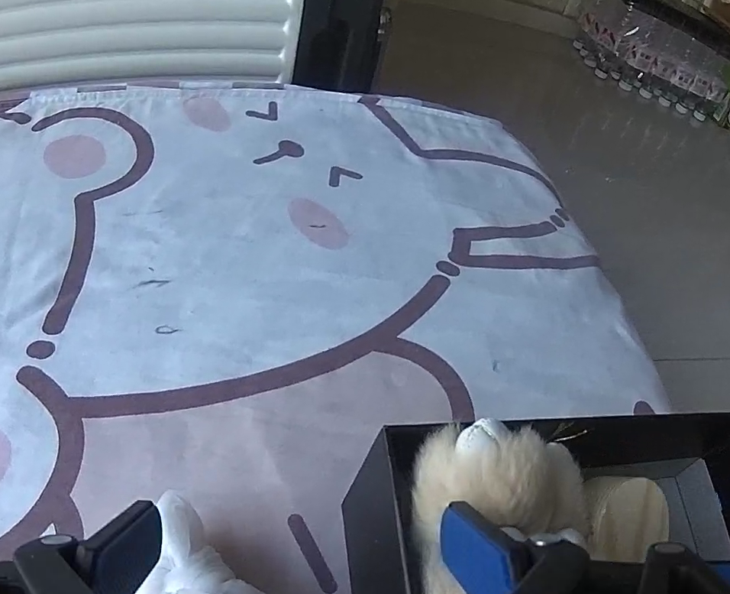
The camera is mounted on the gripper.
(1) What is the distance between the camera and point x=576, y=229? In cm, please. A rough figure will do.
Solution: 41
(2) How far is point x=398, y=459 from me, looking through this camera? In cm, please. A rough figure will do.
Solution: 18
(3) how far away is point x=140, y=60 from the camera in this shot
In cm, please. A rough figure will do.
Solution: 39
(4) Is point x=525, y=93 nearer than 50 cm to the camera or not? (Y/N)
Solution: N.
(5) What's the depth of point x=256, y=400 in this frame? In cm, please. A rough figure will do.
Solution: 25
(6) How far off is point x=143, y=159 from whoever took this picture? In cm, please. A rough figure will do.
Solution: 35
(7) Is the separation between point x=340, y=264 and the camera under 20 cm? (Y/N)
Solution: N.
